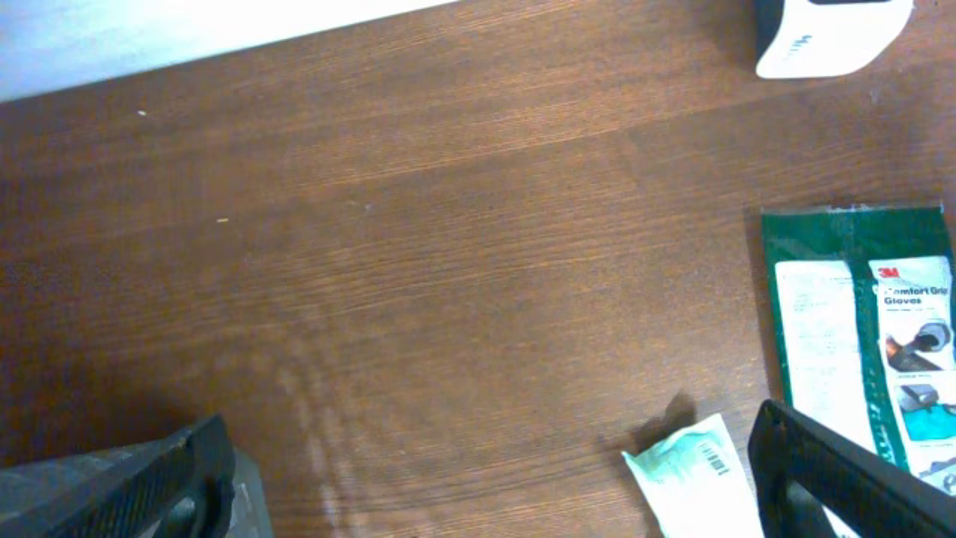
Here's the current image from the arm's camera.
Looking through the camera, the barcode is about thirty-five centimetres away.
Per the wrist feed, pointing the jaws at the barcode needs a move down.
